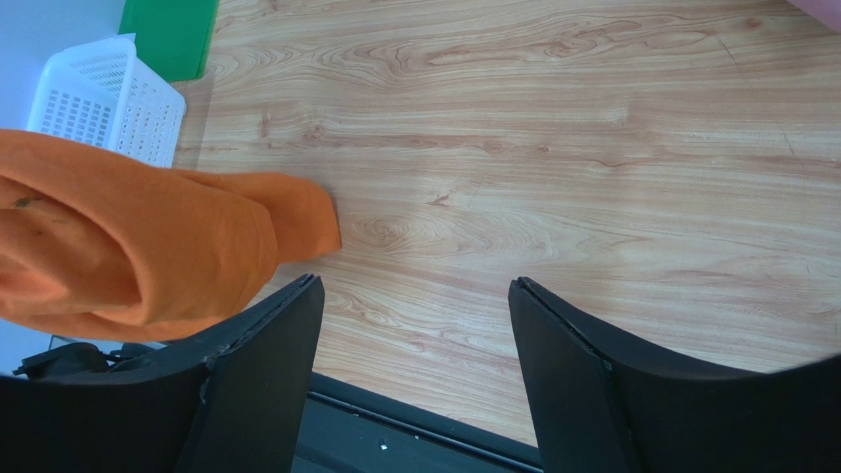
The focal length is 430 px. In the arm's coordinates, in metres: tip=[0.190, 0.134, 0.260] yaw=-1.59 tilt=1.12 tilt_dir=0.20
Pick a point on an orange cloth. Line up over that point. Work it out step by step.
Orange cloth: pixel (144, 247)
Where the gripper would land: (540, 303)
Offset right in the image ≈ -0.213 m
Offset up in the image ≈ 0.035 m
Image right, in the arm's axes = (cos(yaw), sin(yaw)) = (cos(-1.59), sin(-1.59)) = (-0.019, -1.000)
Image up, in the arm's axes = (-sin(yaw), cos(yaw)) = (1.000, -0.019)
Move = offset right × image right + offset up × image up = -0.213 × (-0.019, -1.000) + 0.035 × (1.000, -0.019) = (0.039, 0.212) m
Target = tip + move = (0.190, 0.134) + (0.039, 0.212) = (0.229, 0.346) m
Length of the move = √(0.039² + 0.212²) = 0.216 m
Lined up before moving (within 0.02 m)? 0.216 ≥ 0.02, so no
